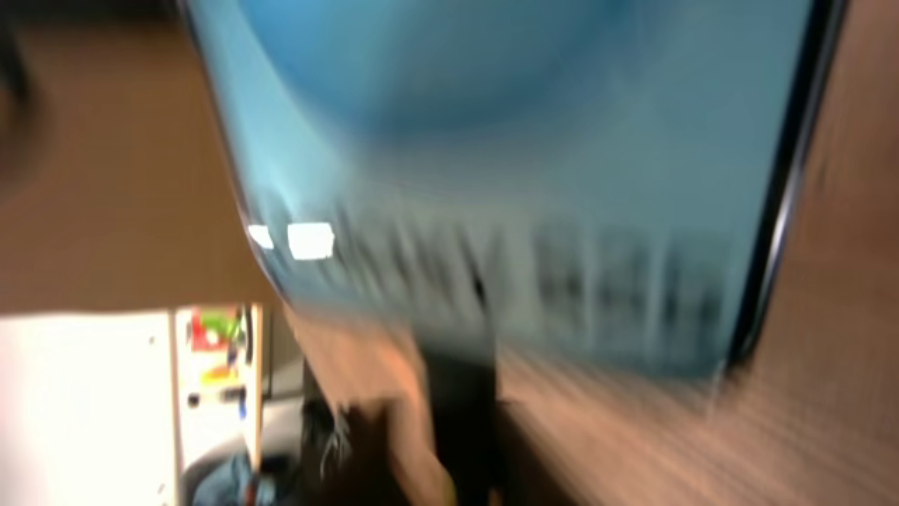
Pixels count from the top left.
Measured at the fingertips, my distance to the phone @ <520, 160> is 6.4 centimetres.
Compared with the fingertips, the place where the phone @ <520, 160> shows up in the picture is higher.
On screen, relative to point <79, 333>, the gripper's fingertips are lower.
